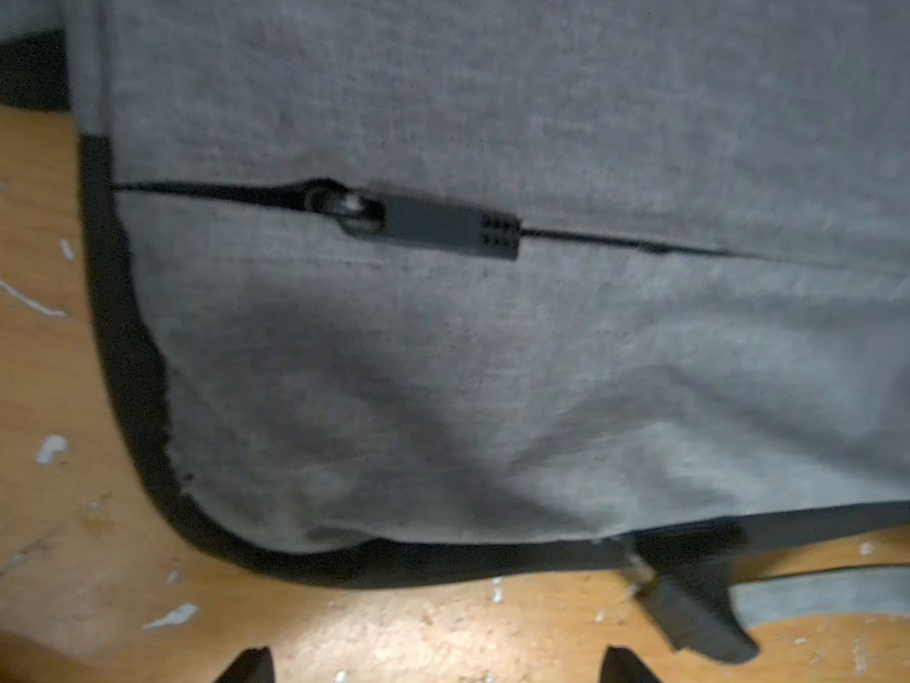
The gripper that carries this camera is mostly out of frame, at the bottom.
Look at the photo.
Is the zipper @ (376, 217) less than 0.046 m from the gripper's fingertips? no
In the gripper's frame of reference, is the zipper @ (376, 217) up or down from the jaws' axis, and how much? 0.076 m up
